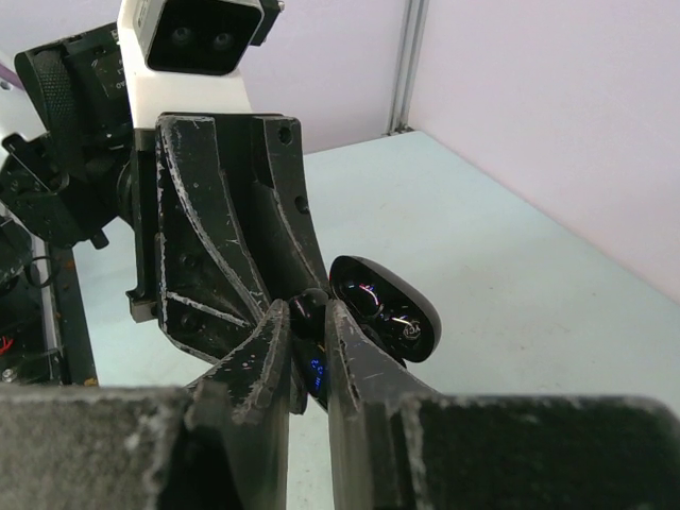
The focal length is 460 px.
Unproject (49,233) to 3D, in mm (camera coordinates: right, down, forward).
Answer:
(-191, -14, 287)

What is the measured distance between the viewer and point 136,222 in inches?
7.80

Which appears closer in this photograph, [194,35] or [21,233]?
[194,35]

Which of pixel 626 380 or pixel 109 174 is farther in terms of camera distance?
pixel 626 380

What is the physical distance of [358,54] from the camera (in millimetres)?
896

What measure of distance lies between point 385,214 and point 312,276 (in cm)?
56.5

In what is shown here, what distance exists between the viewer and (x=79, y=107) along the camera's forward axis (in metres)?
0.237

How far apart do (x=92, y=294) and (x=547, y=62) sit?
0.724 meters

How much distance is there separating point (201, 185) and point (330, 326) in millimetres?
90

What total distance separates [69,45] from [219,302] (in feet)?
0.514

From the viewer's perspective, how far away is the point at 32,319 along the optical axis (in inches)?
19.79

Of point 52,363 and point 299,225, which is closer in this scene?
point 299,225

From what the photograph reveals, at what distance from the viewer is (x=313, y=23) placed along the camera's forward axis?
811 mm

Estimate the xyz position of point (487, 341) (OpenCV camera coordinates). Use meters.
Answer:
(0.174, 0.103, 0.558)

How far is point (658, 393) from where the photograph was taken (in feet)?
1.702

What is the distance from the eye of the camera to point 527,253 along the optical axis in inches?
27.28

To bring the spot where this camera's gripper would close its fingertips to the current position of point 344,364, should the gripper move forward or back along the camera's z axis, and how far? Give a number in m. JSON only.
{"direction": "back", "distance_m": 0.057}

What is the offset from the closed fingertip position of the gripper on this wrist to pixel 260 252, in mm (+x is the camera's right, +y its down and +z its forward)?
(-26, -19, 62)

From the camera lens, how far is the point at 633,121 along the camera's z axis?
622 millimetres

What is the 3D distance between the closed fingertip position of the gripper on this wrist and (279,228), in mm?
60

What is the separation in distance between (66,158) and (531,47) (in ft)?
2.280

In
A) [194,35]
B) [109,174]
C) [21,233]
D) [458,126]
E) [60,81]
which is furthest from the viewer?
[458,126]

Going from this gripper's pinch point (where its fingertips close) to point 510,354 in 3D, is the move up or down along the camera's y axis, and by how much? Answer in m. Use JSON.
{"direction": "down", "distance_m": 0.098}

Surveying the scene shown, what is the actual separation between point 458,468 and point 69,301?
63.4 centimetres

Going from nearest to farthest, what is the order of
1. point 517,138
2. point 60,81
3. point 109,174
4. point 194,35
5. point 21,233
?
1. point 194,35
2. point 60,81
3. point 109,174
4. point 21,233
5. point 517,138

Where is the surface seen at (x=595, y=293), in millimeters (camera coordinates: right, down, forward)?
(343, 52, 636)

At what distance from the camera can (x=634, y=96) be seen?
612mm
